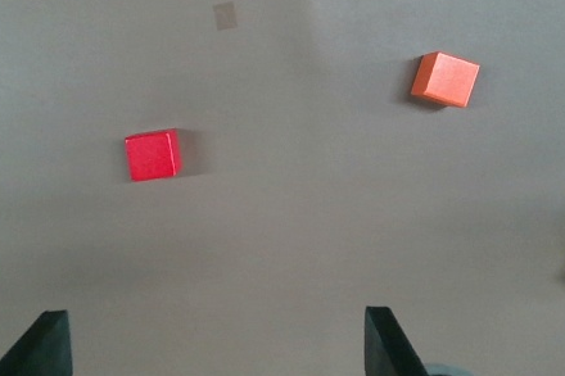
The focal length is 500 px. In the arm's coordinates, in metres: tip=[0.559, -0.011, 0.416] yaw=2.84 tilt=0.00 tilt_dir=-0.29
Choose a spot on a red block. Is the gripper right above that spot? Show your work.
Red block: pixel (154, 157)
Spot straight below the gripper: (245, 150)
Error right in the picture ≈ -0.098 m
Error up in the picture ≈ 0.001 m
Picture right, in the arm's axes = (cos(yaw), sin(yaw)) = (cos(2.84), sin(2.84)) = (-0.955, 0.297)
Picture up, in the arm's axes = (-sin(yaw), cos(yaw)) = (-0.297, -0.955)
Move = error right · picture right + error up · picture up = -0.098 · (-0.955, 0.297) + 0.001 · (-0.297, -0.955) = (0.093, -0.030) m
Target = tip + move = (0.559, -0.011) + (0.093, -0.030) = (0.652, -0.041) m
Length of the move = √(0.093² + (-0.030)²) = 0.098 m
Lined up (within 0.02 m)? 0.098 ≥ 0.02, so no
